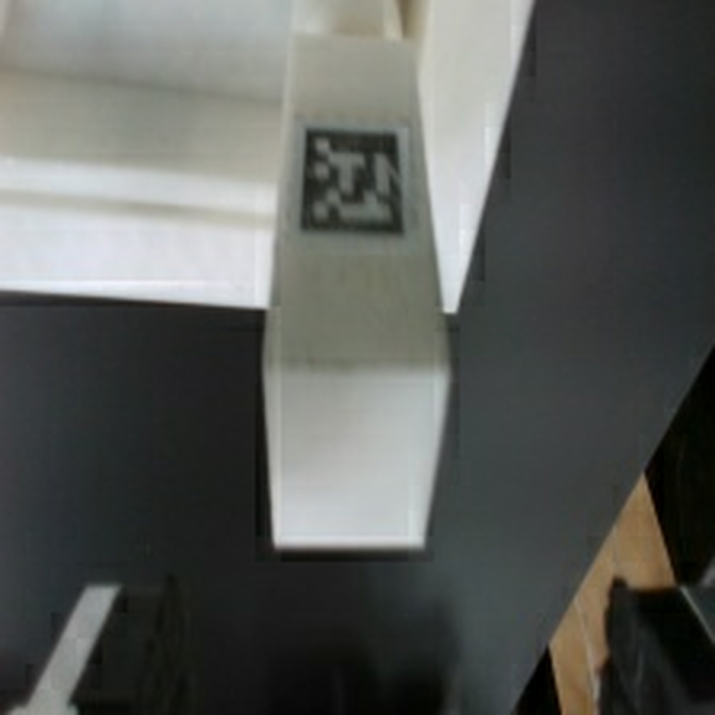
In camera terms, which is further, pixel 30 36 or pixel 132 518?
pixel 132 518

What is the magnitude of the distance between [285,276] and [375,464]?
2.6 centimetres

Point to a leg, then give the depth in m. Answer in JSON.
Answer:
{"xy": [352, 352], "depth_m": 0.085}

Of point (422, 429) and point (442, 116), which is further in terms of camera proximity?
point (442, 116)

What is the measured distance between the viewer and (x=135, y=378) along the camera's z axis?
228mm

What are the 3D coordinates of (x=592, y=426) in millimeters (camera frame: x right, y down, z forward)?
(121, 22, 267)

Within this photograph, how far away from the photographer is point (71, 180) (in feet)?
0.491

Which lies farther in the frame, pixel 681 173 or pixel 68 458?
pixel 68 458

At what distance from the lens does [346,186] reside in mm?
104

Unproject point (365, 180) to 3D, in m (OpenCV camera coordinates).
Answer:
(0.001, -0.020, 0.105)

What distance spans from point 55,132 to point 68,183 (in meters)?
0.011

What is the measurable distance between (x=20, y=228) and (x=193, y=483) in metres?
0.126

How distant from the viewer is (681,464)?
996 mm

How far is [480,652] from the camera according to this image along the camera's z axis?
38.3 centimetres

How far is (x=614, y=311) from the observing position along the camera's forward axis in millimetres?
230

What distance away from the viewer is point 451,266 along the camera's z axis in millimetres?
172

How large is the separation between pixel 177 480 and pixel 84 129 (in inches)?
5.28

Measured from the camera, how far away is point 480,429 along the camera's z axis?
0.261 meters
